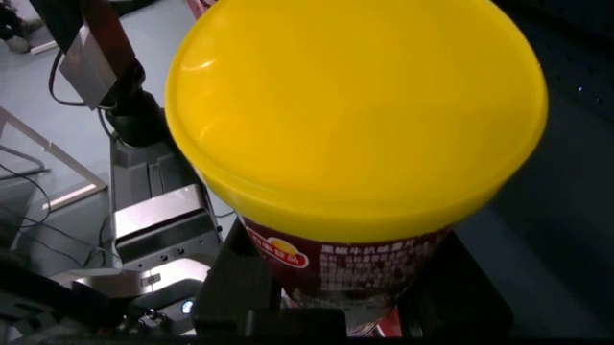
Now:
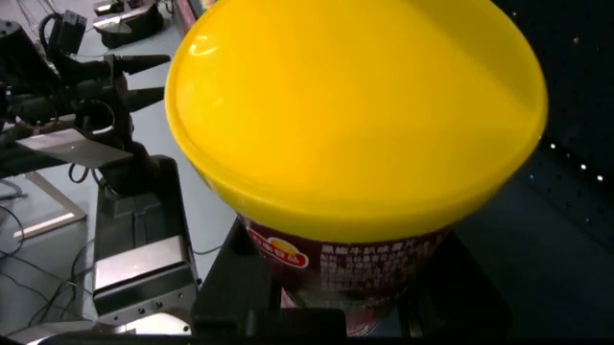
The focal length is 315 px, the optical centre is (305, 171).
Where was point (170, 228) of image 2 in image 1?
[185, 178]
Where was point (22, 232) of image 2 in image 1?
[49, 204]
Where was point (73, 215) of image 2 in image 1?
[94, 186]
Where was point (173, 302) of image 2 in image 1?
[194, 248]
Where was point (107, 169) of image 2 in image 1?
[117, 117]
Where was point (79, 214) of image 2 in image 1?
[100, 185]
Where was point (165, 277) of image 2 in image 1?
[184, 224]
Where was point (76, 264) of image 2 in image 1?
[103, 231]
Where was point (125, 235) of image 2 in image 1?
[141, 186]
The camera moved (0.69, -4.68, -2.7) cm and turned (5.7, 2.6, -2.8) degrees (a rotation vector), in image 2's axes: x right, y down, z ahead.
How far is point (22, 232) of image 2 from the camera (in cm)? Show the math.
In image 1: (49, 204)
Lens distortion: small
Corrected for the turn = (49, 204) rotated by (-5.7, -2.6, 2.8) degrees = (18, 224)
Shift in y = 224 - 232 = -8 px, too small to triangulate
Estimated depth ≈ 167.1 cm
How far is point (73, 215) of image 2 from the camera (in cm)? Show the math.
In image 1: (94, 186)
Lens distortion: small
Corrected for the turn = (94, 186) rotated by (-5.7, -2.6, 2.8) degrees = (69, 207)
Shift in y = 207 - 215 = -8 px, too small to triangulate
Estimated depth ≈ 169.3 cm
